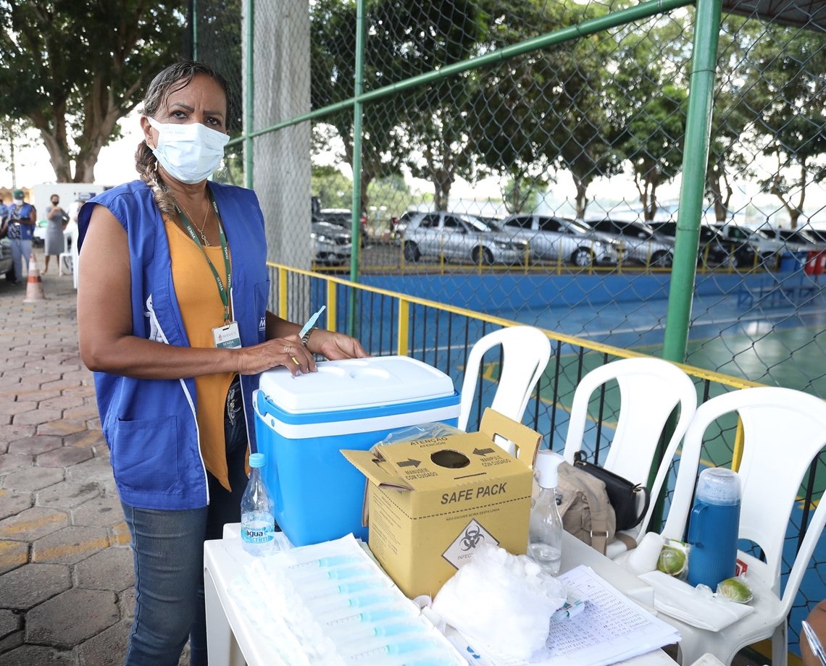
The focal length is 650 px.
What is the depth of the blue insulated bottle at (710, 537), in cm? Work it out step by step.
Opposite edges: (721, 467), (713, 590)
True span ≈ 28.8 cm
Span in the image = √((721 - 713)² + (590 - 467)²) = 123 px
Distance = focal length × true span / span in the image = 650 × 28.8 / 123 = 152.2 cm
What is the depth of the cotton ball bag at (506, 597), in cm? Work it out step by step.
Opposite edges: (449, 579), (543, 649)
True span ≈ 20.0 cm
Span in the image = √((543 - 449)² + (649 - 579)²) = 117 px
Distance = focal length × true span / span in the image = 650 × 20.0 / 117 = 111.1 cm
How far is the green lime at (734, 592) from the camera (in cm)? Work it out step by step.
Opposite edges: (716, 591), (752, 591)
True span ≈ 8.3 cm
Span in the image = 752 - 716 = 36 px
Distance = focal length × true span / span in the image = 650 × 8.3 / 36 = 149.9 cm
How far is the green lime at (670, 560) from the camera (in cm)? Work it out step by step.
Opposite edges: (659, 556), (686, 566)
True span ≈ 6.9 cm
Span in the image = √((686 - 659)² + (566 - 556)²) = 29 px
Distance = focal length × true span / span in the image = 650 × 6.9 / 29 = 154.7 cm
